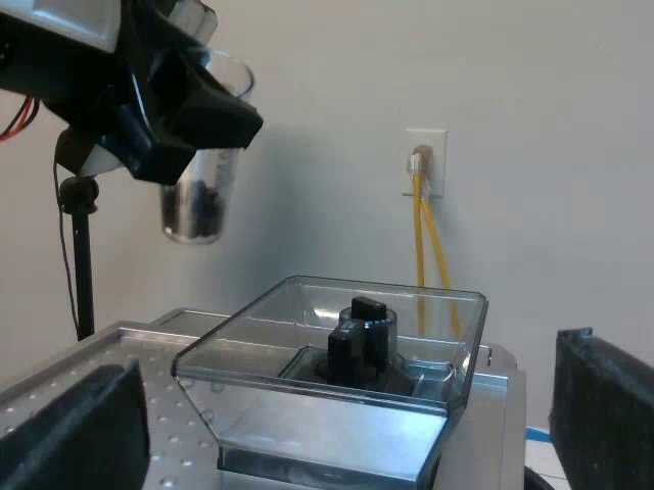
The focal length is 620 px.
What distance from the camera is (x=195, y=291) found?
1.364 m

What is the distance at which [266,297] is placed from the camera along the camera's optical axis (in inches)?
15.20

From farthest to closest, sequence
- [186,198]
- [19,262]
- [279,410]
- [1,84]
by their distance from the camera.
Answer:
[19,262] > [186,198] > [279,410] > [1,84]

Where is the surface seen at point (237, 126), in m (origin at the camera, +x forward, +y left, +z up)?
(0.319, 0.050, 0.066)

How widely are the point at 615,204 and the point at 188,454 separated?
0.939 metres

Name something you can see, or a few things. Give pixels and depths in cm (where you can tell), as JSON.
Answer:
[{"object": "socket", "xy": [424, 163], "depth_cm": 111.8}, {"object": "glass", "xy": [199, 194]}, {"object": "dark grinder knob", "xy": [359, 337], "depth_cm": 33.2}, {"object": "dark stand", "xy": [81, 255], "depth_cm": 101.9}]

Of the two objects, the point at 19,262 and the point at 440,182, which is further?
the point at 19,262

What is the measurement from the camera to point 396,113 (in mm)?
1142

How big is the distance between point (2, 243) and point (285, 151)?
2.422 feet

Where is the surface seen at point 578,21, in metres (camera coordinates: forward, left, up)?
(1.030, -0.396, 0.384)

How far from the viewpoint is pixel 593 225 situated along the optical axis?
1.076 meters

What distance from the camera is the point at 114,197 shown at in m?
1.372

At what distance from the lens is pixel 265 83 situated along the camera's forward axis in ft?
3.965

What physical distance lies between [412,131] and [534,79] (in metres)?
0.223

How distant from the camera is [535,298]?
44.46 inches

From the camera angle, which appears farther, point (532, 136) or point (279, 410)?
point (532, 136)

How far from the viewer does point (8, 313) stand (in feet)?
4.924

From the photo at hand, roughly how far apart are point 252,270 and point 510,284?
20.51 inches
